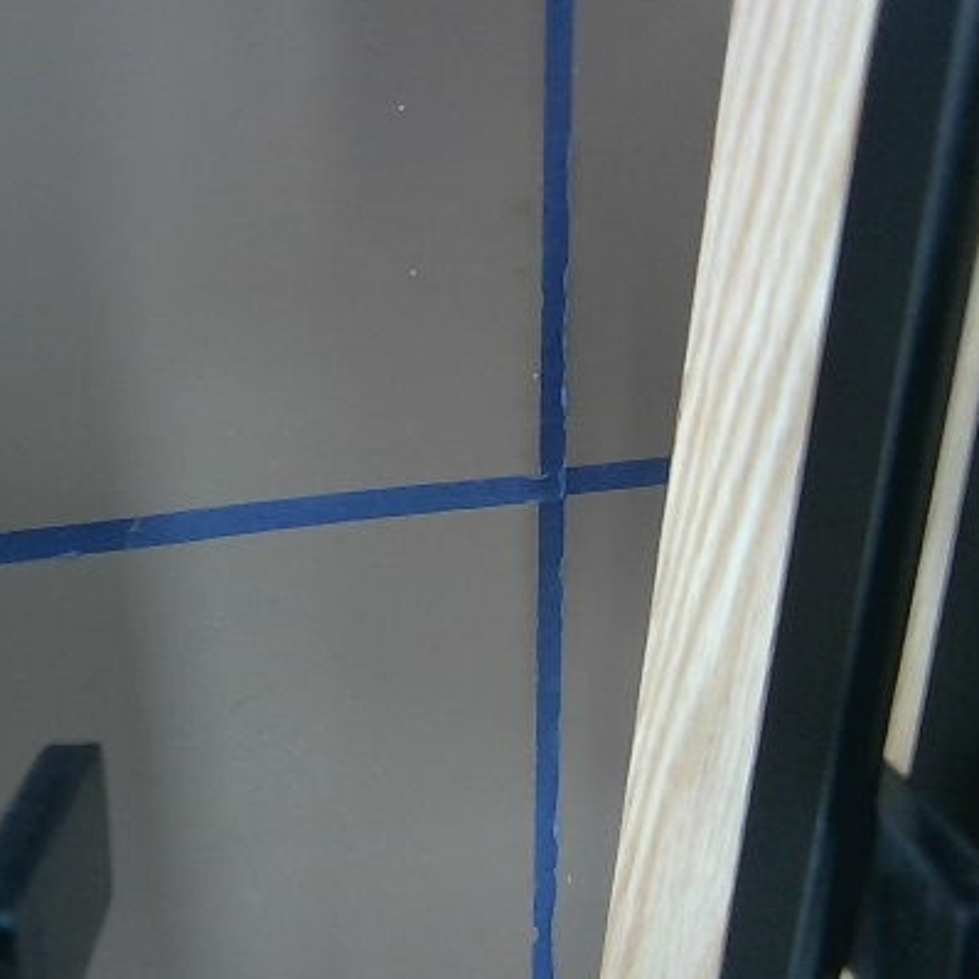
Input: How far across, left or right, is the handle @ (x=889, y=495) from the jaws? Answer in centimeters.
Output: Should be 4.3 cm to the right.
